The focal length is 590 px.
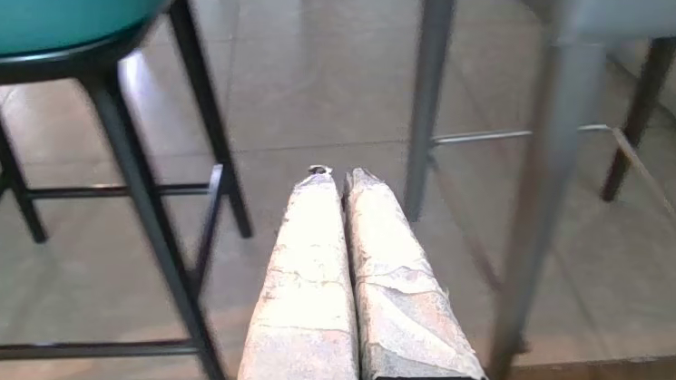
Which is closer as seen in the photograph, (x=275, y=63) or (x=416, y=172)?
(x=416, y=172)

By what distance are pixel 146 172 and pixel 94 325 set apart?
1.497ft

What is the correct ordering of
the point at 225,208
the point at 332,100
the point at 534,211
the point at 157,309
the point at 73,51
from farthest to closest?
the point at 332,100 → the point at 225,208 → the point at 157,309 → the point at 534,211 → the point at 73,51

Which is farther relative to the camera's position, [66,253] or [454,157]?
[454,157]

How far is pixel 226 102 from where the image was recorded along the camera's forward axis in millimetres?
1509

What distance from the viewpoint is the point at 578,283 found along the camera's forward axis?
1012mm

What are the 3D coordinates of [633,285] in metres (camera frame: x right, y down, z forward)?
(0.491, 0.160, 1.008)

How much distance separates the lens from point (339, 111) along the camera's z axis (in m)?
1.46

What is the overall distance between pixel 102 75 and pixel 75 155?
880mm

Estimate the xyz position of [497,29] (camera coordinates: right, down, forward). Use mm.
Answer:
(469, -471, 1801)

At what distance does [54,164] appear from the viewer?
129.5cm

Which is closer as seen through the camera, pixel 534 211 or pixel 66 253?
pixel 534 211

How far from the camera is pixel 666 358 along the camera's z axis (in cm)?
89.5

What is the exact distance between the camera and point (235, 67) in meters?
1.65

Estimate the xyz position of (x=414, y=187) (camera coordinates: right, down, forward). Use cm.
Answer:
(13.8, -0.4, 108.8)

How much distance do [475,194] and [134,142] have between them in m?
0.78

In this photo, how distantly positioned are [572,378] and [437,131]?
2.194ft

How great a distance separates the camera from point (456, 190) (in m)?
1.21

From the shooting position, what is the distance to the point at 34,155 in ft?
4.34

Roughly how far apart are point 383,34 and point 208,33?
0.54 meters

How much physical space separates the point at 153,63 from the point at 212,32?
24.3cm

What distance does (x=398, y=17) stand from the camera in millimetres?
1874

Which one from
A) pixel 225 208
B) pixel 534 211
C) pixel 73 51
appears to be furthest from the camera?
pixel 225 208
